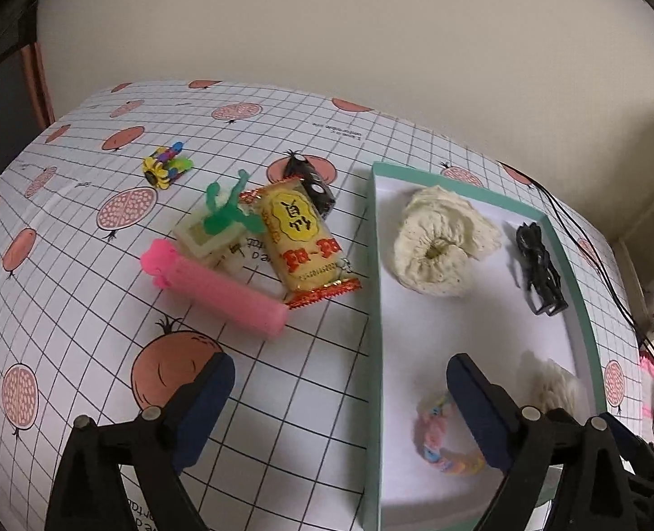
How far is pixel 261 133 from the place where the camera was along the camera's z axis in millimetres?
304

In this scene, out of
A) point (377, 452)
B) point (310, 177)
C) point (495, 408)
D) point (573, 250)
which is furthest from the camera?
point (573, 250)

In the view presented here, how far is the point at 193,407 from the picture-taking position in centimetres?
7.1

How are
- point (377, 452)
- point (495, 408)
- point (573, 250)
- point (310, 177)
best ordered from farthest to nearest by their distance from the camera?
1. point (573, 250)
2. point (310, 177)
3. point (377, 452)
4. point (495, 408)

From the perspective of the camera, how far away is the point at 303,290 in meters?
0.174

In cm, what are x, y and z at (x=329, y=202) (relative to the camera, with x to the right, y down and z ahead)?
(0.1, -4.8, 20.9)

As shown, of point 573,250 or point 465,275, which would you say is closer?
point 465,275

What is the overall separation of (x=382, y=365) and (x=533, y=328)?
16.6 centimetres

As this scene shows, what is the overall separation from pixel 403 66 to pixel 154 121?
0.395 m

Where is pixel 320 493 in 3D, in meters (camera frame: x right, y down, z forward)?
(-0.005, 0.128, 0.117)

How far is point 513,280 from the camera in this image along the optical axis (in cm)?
22.2

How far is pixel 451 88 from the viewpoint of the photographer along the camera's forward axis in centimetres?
35.0

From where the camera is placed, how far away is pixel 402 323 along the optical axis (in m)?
0.184

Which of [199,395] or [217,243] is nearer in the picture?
[199,395]

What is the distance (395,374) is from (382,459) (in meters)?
0.061

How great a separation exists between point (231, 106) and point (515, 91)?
1.467 ft

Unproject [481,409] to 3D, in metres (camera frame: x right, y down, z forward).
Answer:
(0.054, 0.050, 0.077)

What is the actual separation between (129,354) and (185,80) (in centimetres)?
53.5

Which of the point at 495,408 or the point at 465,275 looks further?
the point at 465,275

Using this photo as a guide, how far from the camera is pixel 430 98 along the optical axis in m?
0.367

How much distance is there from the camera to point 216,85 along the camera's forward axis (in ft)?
1.305

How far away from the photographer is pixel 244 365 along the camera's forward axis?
15.6 centimetres

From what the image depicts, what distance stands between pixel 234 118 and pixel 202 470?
1.254 feet
